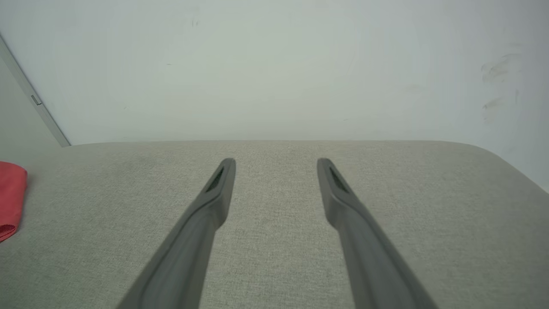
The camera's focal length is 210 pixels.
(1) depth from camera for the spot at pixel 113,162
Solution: The estimated depth of the spot at pixel 113,162 from the camera is 0.432 m.
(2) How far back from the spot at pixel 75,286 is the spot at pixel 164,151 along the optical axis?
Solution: Depth-wise, the spot at pixel 164,151 exceeds the spot at pixel 75,286 by 0.244 m.
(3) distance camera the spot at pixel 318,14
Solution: Seen from the camera, the spot at pixel 318,14 lies at a depth of 0.469 m.
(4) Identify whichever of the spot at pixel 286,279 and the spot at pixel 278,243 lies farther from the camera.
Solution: Comparing how far the spot at pixel 286,279 and the spot at pixel 278,243 are from the camera, the farther is the spot at pixel 278,243.
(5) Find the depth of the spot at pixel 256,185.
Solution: In this image, the depth of the spot at pixel 256,185 is roughly 0.325 m.
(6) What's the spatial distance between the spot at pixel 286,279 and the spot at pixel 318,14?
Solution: The vector from the spot at pixel 286,279 to the spot at pixel 318,14 has a length of 0.519 m.
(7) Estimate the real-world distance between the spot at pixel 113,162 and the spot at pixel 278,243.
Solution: Measured point to point, the spot at pixel 113,162 and the spot at pixel 278,243 are 0.403 m apart.
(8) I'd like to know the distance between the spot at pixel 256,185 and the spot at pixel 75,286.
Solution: The straight-line distance between the spot at pixel 256,185 and the spot at pixel 75,286 is 0.240 m.
